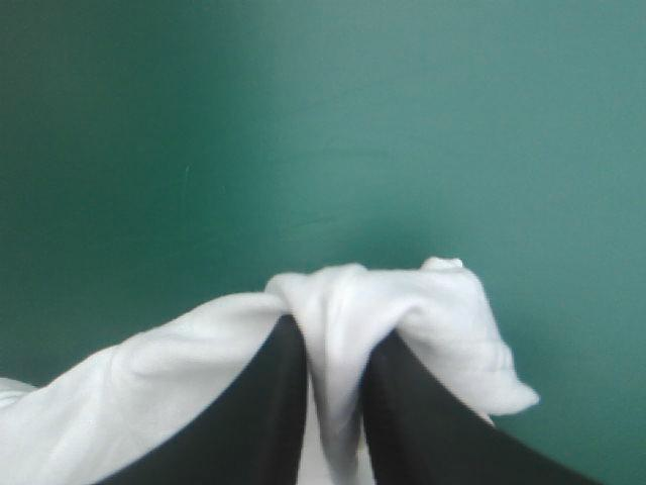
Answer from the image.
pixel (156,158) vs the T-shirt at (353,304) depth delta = 8.4cm.
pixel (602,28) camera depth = 16.8cm.
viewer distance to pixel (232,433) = 7.2cm.
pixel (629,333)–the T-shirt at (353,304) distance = 10.8cm.
